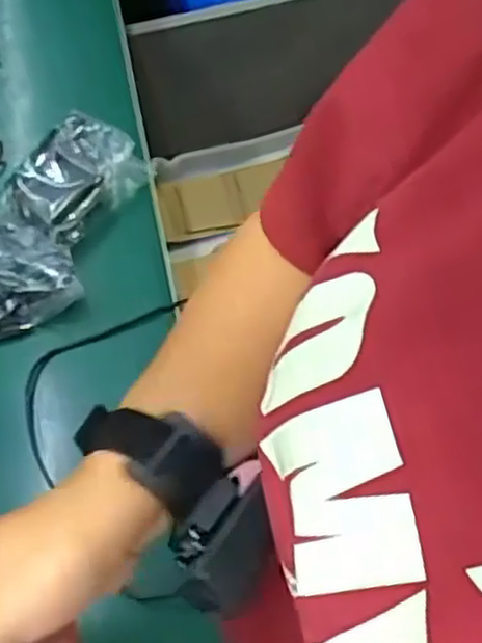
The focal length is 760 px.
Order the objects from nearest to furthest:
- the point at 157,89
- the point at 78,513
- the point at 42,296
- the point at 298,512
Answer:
the point at 298,512 < the point at 78,513 < the point at 42,296 < the point at 157,89

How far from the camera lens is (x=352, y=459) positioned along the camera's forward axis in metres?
0.234

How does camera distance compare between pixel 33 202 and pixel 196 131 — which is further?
pixel 196 131

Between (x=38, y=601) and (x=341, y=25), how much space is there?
87.3 centimetres

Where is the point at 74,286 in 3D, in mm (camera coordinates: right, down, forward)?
(-130, -28, 588)

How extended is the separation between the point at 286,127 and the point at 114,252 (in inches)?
21.80

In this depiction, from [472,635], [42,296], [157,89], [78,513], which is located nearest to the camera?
[472,635]

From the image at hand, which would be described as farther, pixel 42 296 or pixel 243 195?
pixel 243 195

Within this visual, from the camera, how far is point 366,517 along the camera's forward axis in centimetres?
23.0

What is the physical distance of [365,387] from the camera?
23.2cm

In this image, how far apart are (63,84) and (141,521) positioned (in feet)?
2.858

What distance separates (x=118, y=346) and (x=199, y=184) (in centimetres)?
55.7

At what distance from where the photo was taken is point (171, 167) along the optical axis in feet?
3.651

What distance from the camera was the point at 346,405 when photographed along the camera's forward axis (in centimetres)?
23.5

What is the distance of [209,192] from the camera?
114.7 cm

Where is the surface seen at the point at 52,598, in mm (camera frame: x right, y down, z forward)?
(-70, 103, 281)

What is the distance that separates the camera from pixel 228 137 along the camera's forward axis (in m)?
1.112

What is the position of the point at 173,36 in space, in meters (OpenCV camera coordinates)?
(-0.082, -0.349, 0.928)

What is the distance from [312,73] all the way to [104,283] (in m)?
0.544

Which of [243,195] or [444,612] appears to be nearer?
[444,612]

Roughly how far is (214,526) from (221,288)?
0.110 m

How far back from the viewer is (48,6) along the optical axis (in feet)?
3.111

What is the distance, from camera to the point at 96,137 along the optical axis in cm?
66.5
